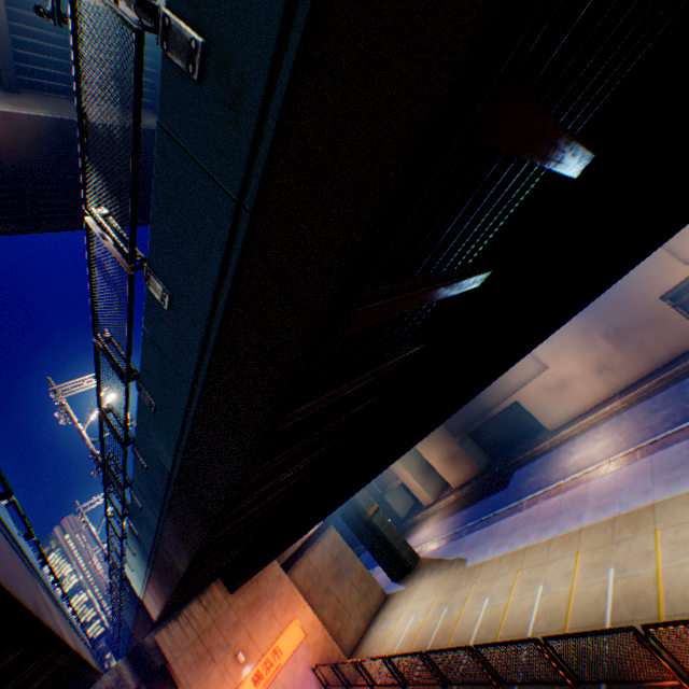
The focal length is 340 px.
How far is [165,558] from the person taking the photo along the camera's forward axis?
31.2 feet

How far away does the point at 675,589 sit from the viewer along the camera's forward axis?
30.7ft

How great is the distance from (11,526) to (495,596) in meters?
17.5

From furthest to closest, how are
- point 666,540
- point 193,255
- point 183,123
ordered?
point 666,540, point 193,255, point 183,123

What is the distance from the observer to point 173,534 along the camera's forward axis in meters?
8.04

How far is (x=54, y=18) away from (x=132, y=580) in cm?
1901

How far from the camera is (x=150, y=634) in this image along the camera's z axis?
16.6 m

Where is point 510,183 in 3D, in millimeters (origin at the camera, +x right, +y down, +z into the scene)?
(1781, -1724, 3689)

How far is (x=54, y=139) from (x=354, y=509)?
26.8 metres

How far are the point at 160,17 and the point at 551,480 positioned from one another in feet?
81.7

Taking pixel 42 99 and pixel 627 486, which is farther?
pixel 627 486

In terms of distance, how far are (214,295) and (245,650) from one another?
21.5m

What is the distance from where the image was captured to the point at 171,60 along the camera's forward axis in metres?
2.80

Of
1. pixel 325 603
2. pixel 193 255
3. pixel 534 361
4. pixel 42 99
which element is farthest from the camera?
pixel 534 361

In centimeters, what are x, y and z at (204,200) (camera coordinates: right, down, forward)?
(-128, -131, 314)

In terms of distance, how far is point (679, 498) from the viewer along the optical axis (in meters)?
11.7

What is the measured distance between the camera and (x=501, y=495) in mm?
24375

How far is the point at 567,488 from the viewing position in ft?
59.3

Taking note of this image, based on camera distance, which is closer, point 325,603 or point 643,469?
point 643,469

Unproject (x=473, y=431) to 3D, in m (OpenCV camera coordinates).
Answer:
(12.37, 8.33, 33.12)

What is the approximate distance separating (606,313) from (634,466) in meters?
11.0

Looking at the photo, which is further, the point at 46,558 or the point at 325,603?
the point at 325,603

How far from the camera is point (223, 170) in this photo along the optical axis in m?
2.84
